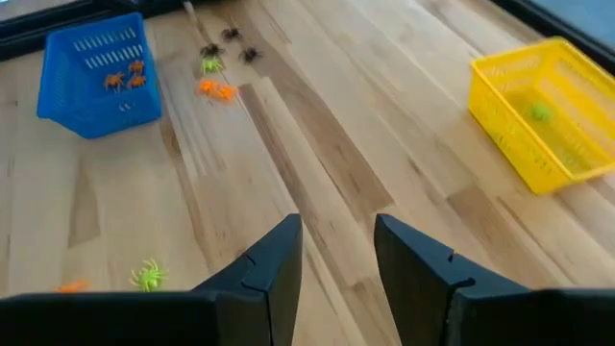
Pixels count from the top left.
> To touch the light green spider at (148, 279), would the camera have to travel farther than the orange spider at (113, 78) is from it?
no
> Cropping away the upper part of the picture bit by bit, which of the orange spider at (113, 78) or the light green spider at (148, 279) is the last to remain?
the light green spider
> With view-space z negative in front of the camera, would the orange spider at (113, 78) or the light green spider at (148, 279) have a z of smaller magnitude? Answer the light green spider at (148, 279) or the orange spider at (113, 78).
the light green spider
